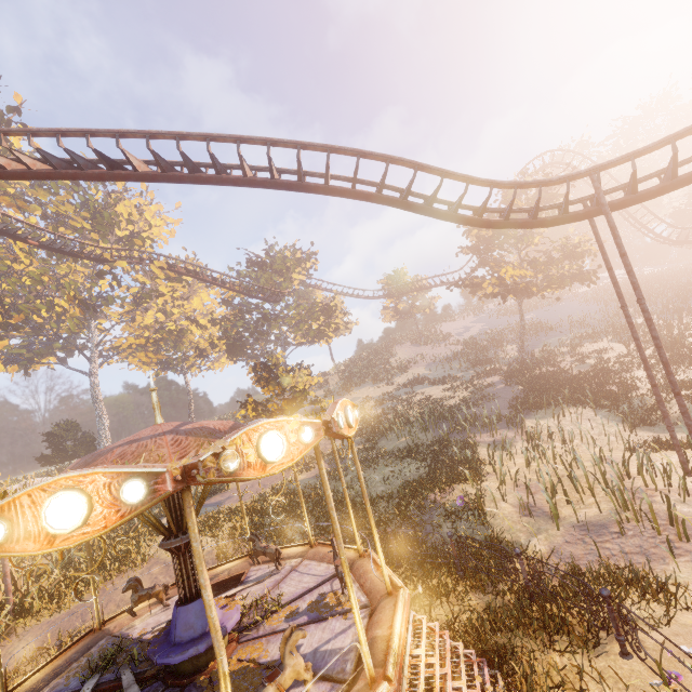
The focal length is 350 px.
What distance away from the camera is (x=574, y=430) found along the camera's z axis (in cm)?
1761

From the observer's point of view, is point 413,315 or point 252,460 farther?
point 413,315

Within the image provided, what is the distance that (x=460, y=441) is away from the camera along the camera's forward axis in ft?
60.3

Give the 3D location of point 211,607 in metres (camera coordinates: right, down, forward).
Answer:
(-1.42, 2.75, 3.64)

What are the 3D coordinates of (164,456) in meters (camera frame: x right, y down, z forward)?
(-2.82, 1.73, 5.39)

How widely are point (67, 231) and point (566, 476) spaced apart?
44.9m

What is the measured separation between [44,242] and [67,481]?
3344cm

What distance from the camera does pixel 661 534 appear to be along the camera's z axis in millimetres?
8281

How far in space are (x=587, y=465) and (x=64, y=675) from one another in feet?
50.8

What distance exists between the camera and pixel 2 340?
31.1 meters

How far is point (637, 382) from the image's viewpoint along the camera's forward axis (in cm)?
2070

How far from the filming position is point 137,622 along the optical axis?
829 centimetres

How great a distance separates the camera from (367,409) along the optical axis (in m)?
33.4

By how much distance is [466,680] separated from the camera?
5852 millimetres

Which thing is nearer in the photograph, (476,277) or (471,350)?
(476,277)

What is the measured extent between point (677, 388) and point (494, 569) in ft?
22.3

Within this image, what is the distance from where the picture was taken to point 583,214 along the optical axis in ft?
35.9

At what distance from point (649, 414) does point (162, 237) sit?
48931 mm

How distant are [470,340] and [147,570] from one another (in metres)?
40.7

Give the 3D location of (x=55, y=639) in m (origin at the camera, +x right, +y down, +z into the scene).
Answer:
(-8.23, 8.32, 9.80)

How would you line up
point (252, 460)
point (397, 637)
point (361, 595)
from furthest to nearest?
point (361, 595) > point (397, 637) > point (252, 460)

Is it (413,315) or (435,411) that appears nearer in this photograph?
(435,411)

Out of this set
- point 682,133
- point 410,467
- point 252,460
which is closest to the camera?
point 252,460
